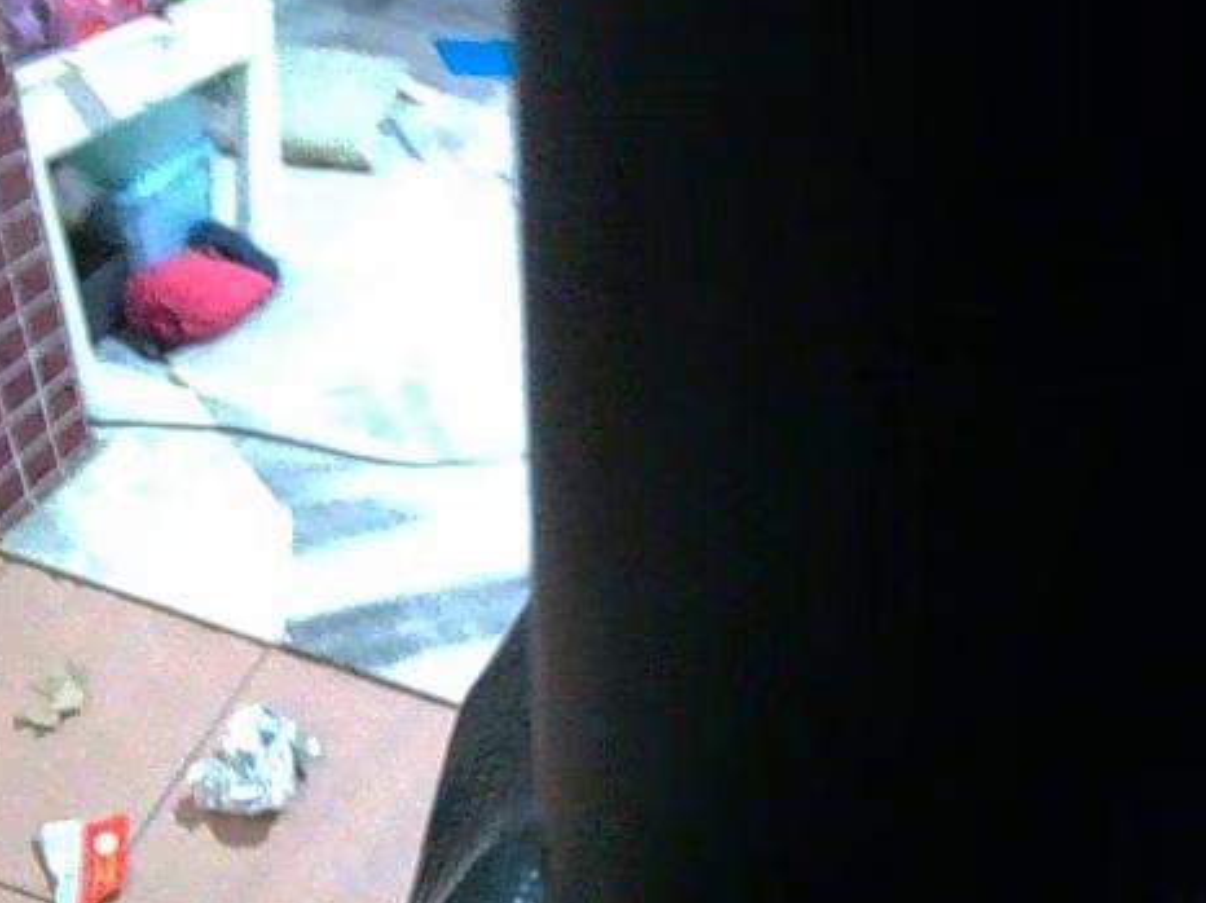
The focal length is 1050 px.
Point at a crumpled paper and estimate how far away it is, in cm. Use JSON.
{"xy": [244, 759], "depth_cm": 90.3}
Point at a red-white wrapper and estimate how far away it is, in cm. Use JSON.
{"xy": [81, 857], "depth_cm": 84.7}
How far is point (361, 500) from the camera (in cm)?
120.8
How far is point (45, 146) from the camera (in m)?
1.062
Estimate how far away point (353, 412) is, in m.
1.327
